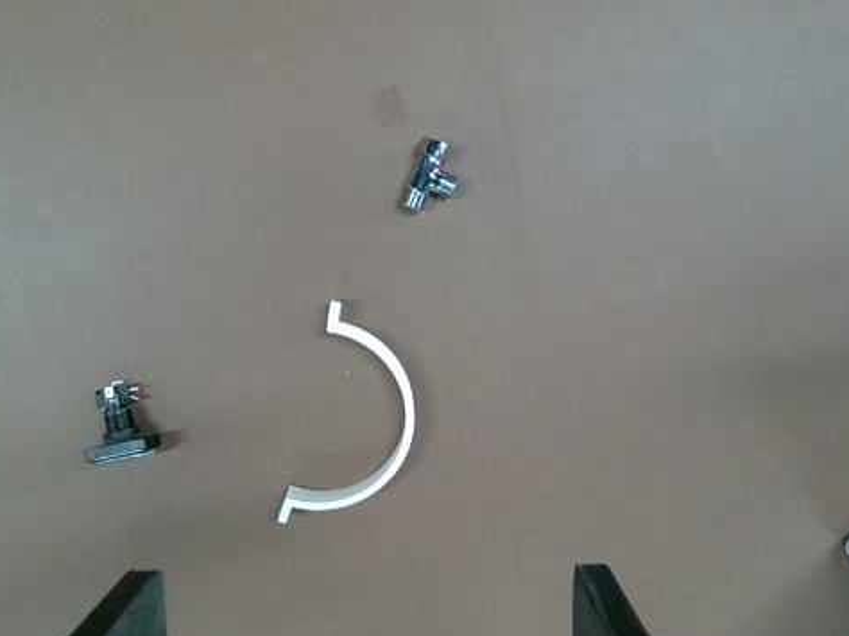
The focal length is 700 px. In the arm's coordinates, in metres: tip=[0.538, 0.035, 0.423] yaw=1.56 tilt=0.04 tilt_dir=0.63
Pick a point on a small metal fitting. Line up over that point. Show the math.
Small metal fitting: at (430, 176)
Going straight down, the gripper lands at: (392, 334)
Gap right in the image ≈ 0.034 m
Gap up in the image ≈ 0.130 m
Image right, in the arm's axes = (cos(yaw), sin(yaw)) = (cos(1.56), sin(1.56)) = (0.011, 1.000)
Image up, in the arm's axes = (-sin(yaw), cos(yaw)) = (-1.000, 0.011)
Move = gap right × image right + gap up × image up = 0.034 × (0.011, 1.000) + 0.130 × (-1.000, 0.011) = (-0.130, 0.035) m
Goal = tip + move = (0.538, 0.035) + (-0.130, 0.035) = (0.408, 0.070) m
Distance to move = √((-0.130)² + 0.035²) = 0.135 m
Lined up before the move (within 0.02 m)? 0.135 ≥ 0.02, so no
